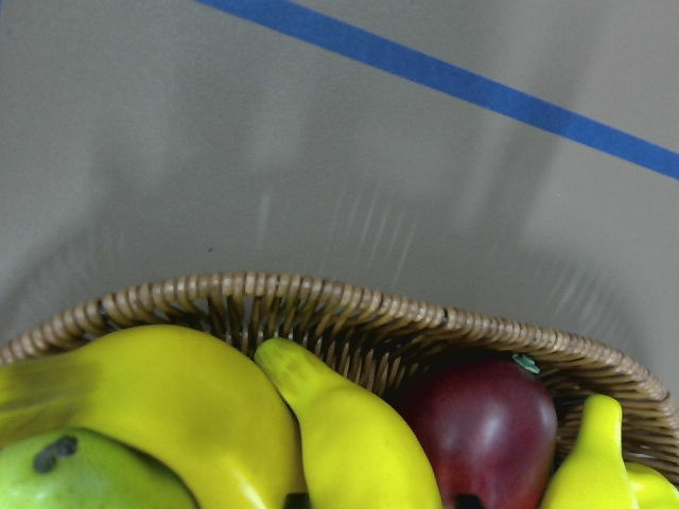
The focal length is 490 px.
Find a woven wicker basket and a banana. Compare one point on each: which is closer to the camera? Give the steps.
Woven wicker basket: at (378, 336), depth ≈ 18.5 cm
Banana: at (173, 392), depth ≈ 12.9 cm
Depths: 12.9 < 18.5
Answer: banana
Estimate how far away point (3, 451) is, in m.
0.114
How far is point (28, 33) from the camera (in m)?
0.147
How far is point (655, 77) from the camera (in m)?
0.196
